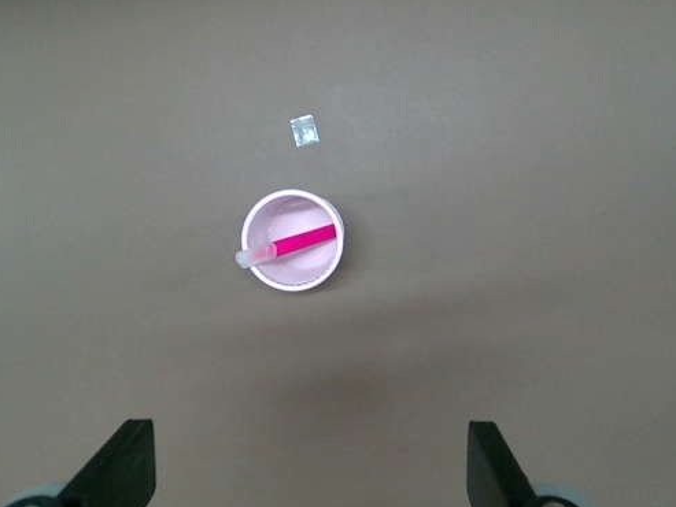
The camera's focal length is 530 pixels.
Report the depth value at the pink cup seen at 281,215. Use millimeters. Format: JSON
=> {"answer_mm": 542}
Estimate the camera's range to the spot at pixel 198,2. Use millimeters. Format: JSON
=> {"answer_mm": 557}
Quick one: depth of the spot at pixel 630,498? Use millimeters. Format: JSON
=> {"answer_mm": 588}
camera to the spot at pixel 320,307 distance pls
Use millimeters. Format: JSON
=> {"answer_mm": 586}
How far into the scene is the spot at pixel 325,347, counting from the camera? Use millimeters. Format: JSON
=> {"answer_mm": 594}
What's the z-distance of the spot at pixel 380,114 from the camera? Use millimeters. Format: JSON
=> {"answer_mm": 557}
